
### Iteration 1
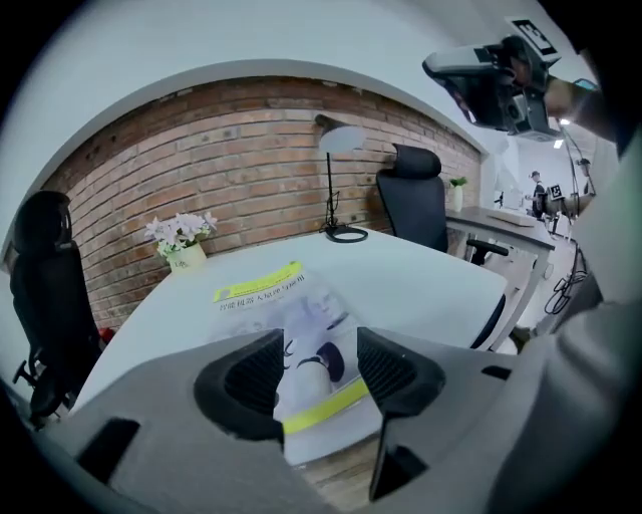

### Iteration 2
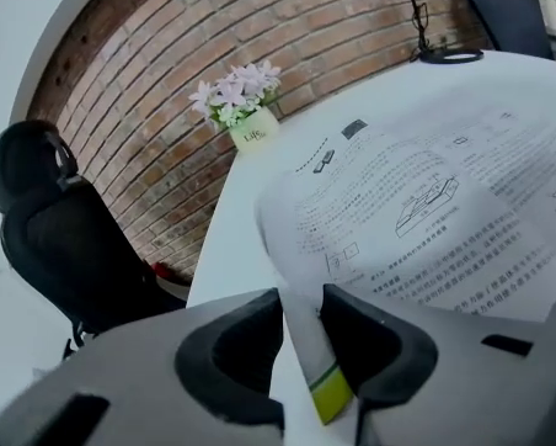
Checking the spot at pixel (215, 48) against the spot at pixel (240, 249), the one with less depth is the spot at pixel (240, 249).
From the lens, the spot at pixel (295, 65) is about 0.404 meters away.
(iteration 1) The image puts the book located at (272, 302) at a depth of 0.224 meters.
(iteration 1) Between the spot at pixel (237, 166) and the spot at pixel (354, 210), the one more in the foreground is the spot at pixel (237, 166).
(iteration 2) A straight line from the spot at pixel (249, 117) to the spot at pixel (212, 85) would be 0.194 meters long.
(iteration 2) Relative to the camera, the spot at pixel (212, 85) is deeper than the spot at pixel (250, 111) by 0.062 meters.
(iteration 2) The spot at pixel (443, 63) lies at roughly 0.242 meters from the camera.
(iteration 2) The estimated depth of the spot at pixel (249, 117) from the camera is 0.384 meters.
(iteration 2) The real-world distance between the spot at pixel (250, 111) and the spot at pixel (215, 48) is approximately 0.243 meters.
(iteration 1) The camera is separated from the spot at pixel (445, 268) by 0.271 meters.
